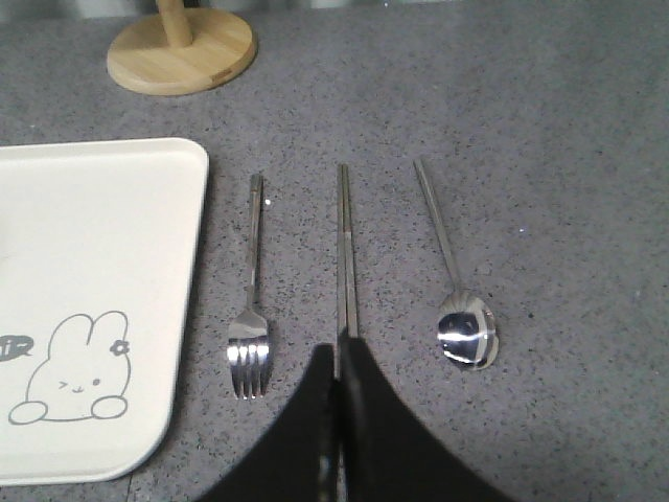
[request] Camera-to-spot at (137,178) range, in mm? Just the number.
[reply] 414
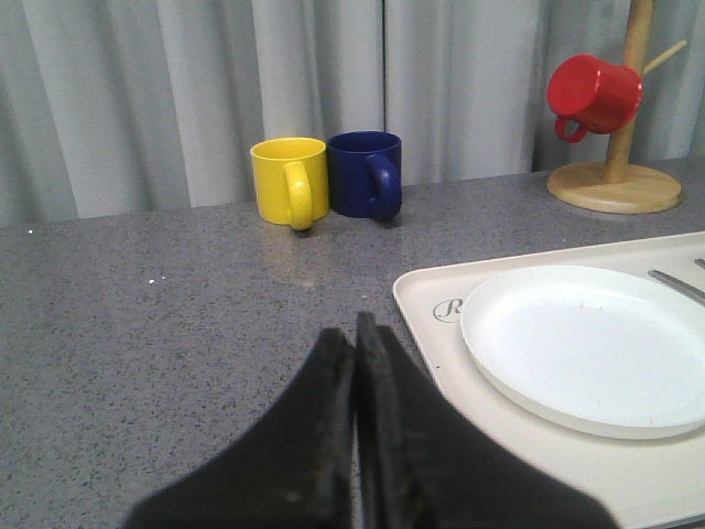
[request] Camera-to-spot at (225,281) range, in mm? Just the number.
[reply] 519
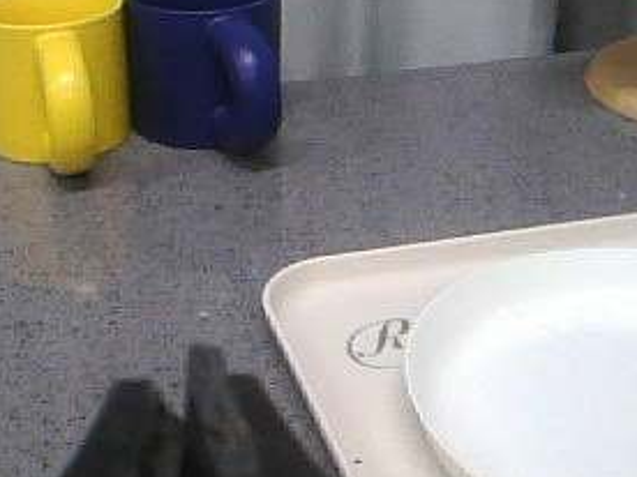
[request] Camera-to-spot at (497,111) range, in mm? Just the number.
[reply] 678
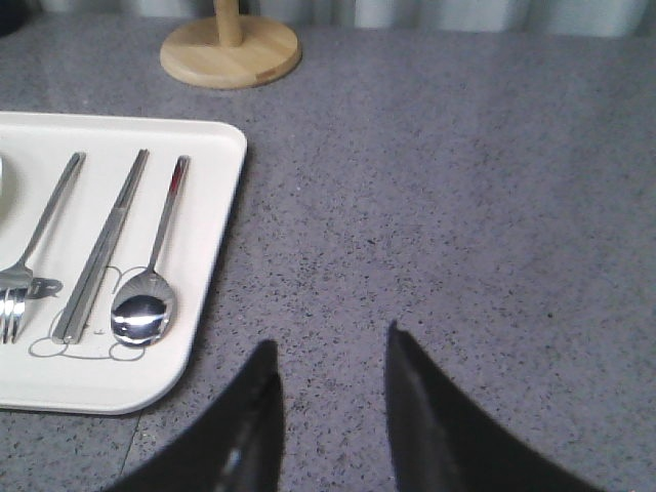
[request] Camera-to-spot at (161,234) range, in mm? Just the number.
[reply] 359
